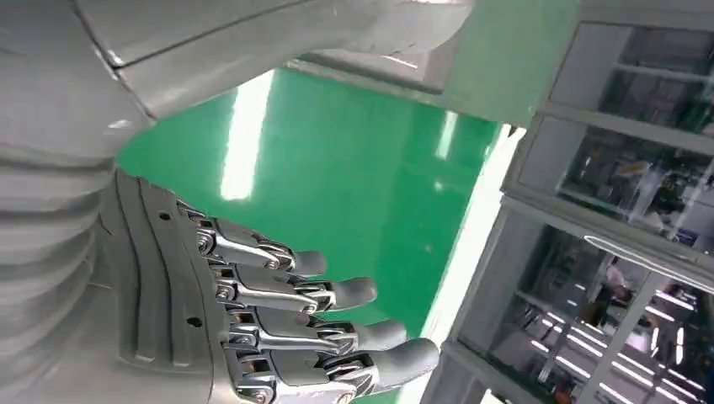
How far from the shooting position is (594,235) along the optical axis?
2.307 metres

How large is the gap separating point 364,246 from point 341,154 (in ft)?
0.545

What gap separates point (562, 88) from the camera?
2.504 meters

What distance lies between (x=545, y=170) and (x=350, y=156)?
2.593 meters

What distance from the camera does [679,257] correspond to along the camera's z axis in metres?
2.091

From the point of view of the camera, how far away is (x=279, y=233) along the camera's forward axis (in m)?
0.393

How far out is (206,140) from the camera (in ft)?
0.952

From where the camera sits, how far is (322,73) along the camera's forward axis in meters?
0.320

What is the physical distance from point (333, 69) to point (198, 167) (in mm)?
139

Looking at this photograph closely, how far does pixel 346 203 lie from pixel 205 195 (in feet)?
0.614

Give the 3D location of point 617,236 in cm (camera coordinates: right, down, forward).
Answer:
(162.0, 19.3, 225.7)

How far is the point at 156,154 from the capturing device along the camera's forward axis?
267mm

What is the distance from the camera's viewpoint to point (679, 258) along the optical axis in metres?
2.092

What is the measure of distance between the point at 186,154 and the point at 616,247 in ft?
8.610

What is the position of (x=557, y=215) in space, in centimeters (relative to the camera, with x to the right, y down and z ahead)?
(134.5, 7.1, 244.8)

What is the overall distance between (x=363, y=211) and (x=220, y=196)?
0.213 m

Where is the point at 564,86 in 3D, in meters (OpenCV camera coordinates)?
(1.423, -0.827, 2.497)

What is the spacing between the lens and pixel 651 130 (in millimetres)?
2162
